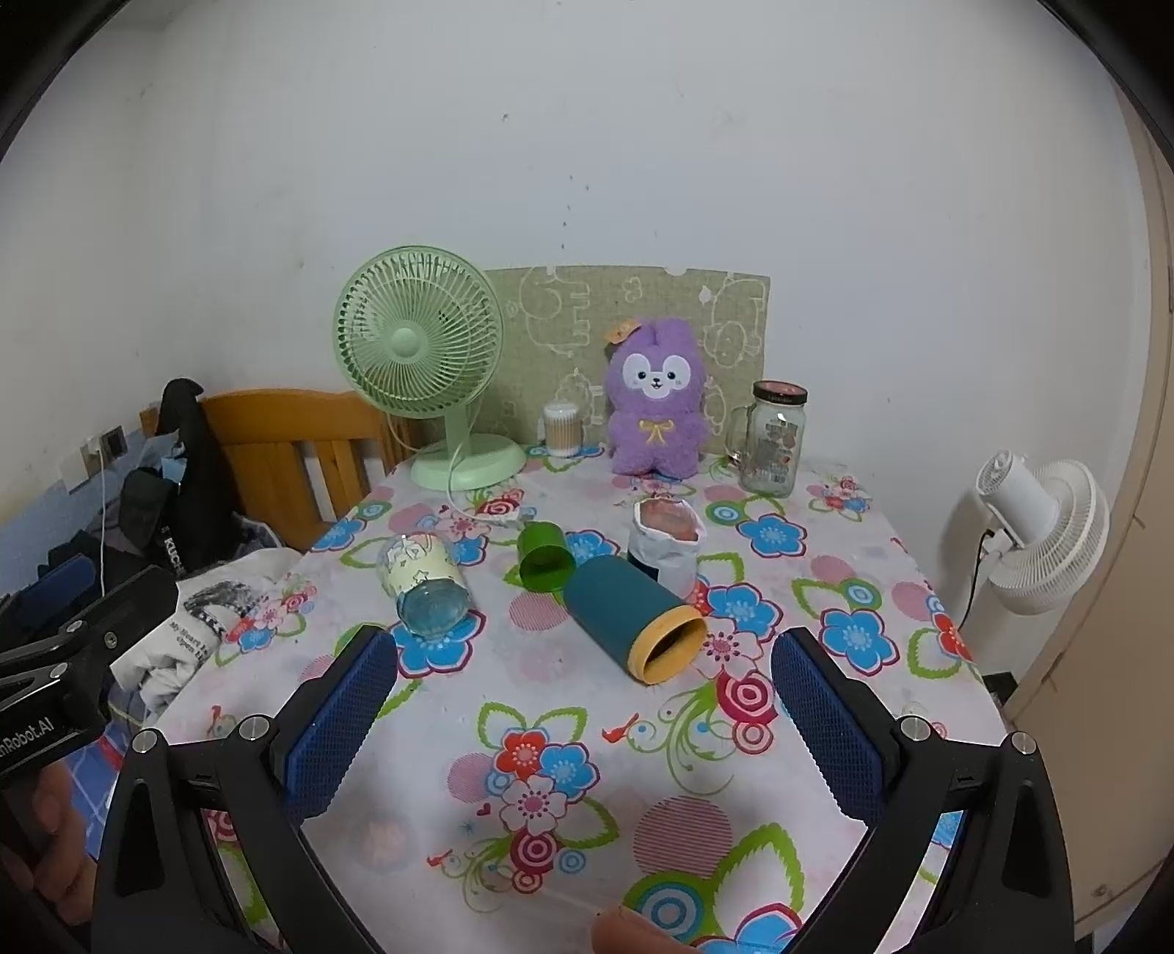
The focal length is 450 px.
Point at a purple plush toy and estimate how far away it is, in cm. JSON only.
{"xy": [658, 428], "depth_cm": 58.8}
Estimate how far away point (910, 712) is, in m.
0.255
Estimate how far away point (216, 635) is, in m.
0.433
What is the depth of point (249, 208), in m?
0.568
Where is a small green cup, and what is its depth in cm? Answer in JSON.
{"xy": [544, 558], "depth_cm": 40.5}
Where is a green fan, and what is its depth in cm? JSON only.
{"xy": [417, 316], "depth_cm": 45.7}
